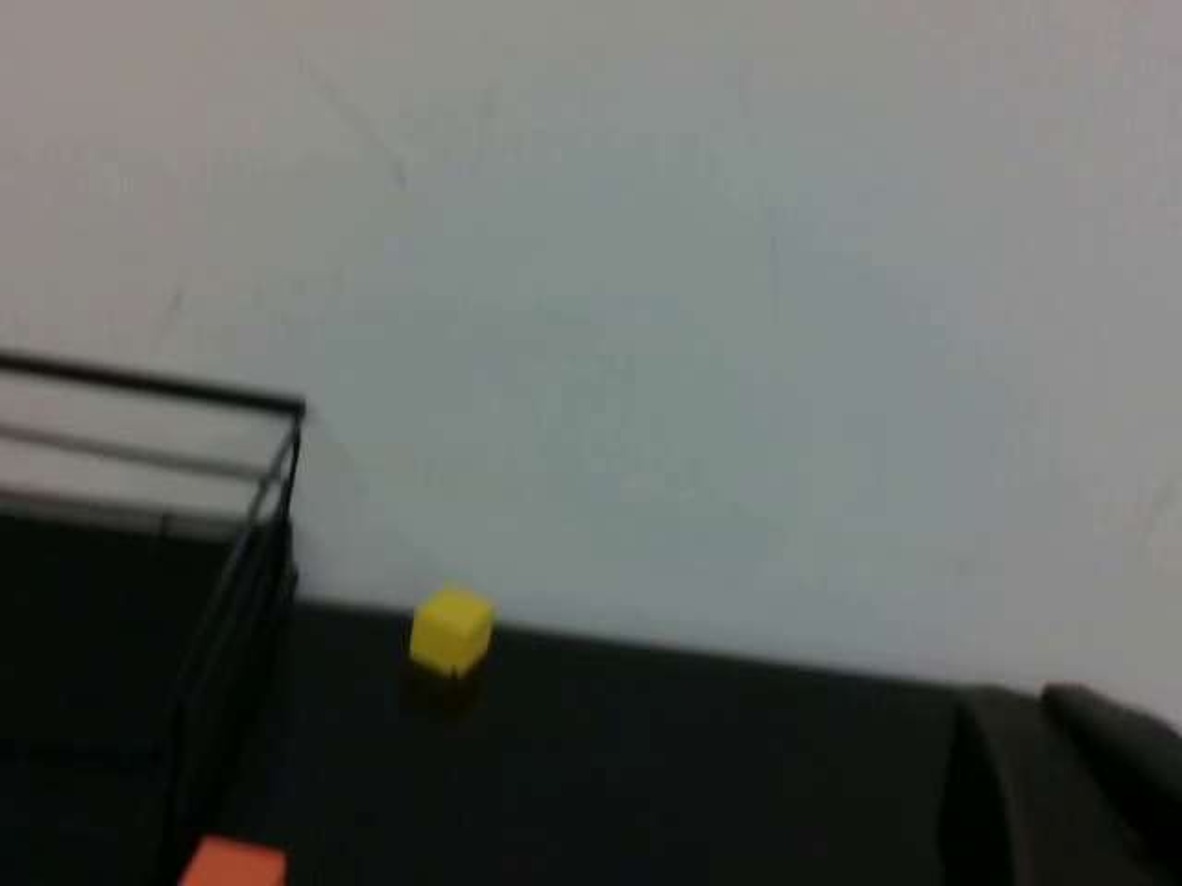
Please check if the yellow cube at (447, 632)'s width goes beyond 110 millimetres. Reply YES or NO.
NO
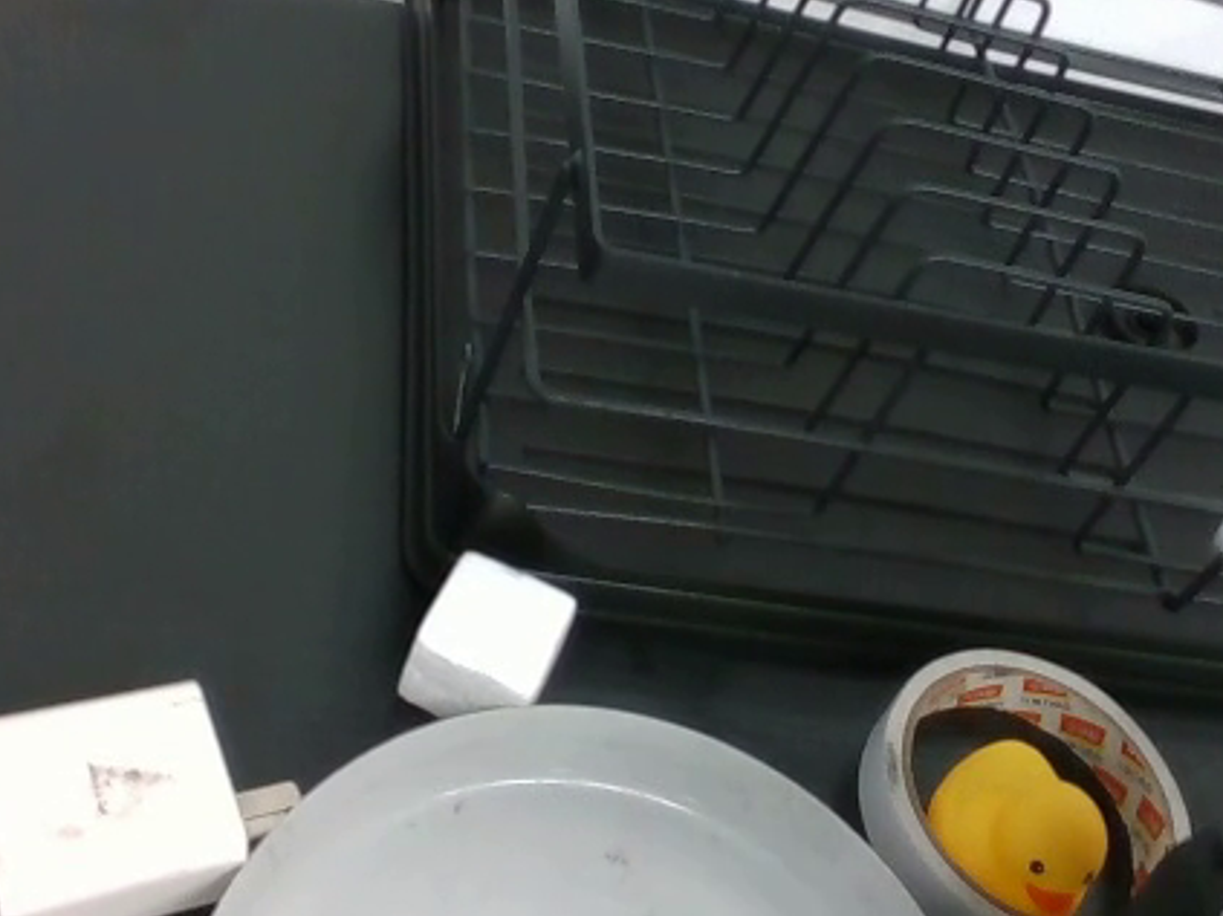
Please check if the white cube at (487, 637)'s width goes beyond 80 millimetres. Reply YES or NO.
NO
